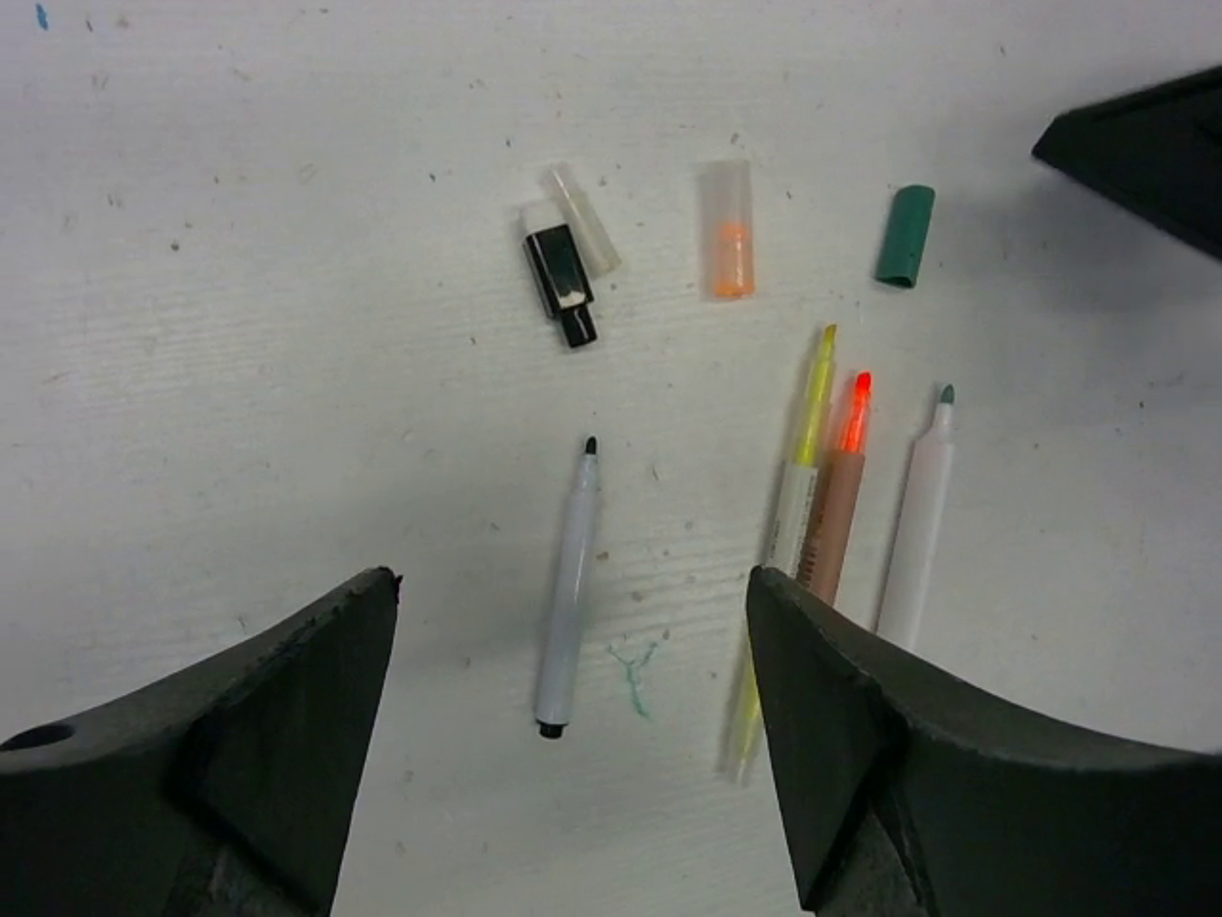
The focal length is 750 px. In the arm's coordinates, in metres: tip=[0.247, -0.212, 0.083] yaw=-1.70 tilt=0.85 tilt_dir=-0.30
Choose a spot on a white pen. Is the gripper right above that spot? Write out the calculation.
White pen: pixel (554, 705)
Spot straight below the gripper: (546, 544)
Error right in the image: about 0.002 m
Error up in the image: about -0.046 m
Image right, in the arm's axes = (cos(yaw), sin(yaw)) = (cos(-1.70), sin(-1.70)) = (-0.129, -0.992)
Image up, in the arm's axes = (-sin(yaw), cos(yaw)) = (0.992, -0.129)
Move = error right * image right + error up * image up = 0.002 * (-0.129, -0.992) + (-0.046) * (0.992, -0.129) = (-0.046, 0.004) m
New position = tip + move = (0.247, -0.212) + (-0.046, 0.004) = (0.201, -0.208) m
Length of the move = sqrt((-0.046)^2 + 0.004^2) = 0.046 m
Lined up (within 0.02 m)? 0.046 >= 0.02, so no
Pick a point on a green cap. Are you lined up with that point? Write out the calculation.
Green cap: pixel (898, 268)
Spot straight below the gripper: (546, 544)
Error right in the image: about 0.110 m
Error up in the image: about 0.085 m
Image right, in the arm's axes = (cos(yaw), sin(yaw)) = (cos(-1.70), sin(-1.70)) = (-0.129, -0.992)
Image up, in the arm's axes = (-sin(yaw), cos(yaw)) = (0.992, -0.129)
Move = error right * image right + error up * image up = 0.110 * (-0.129, -0.992) + 0.085 * (0.992, -0.129) = (0.070, -0.120) m
New position = tip + move = (0.247, -0.212) + (0.070, -0.120) = (0.317, -0.332) m
Length of the move = sqrt(0.070^2 + (-0.120)^2) = 0.139 m
Lined up (within 0.02 m)? 0.139 >= 0.02, so no
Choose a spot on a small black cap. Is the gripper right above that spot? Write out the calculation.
Small black cap: pixel (575, 319)
Spot straight below the gripper: (546, 544)
Error right in the image: about 0.007 m
Error up in the image: about 0.064 m
Image right, in the arm's axes = (cos(yaw), sin(yaw)) = (cos(-1.70), sin(-1.70)) = (-0.129, -0.992)
Image up, in the arm's axes = (-sin(yaw), cos(yaw)) = (0.992, -0.129)
Move = error right * image right + error up * image up = 0.007 * (-0.129, -0.992) + 0.064 * (0.992, -0.129) = (0.063, -0.015) m
New position = tip + move = (0.247, -0.212) + (0.063, -0.015) = (0.310, -0.227) m
Length of the move = sqrt(0.063^2 + (-0.015)^2) = 0.065 m
Lined up (within 0.02 m)? 0.065 >= 0.02, so no
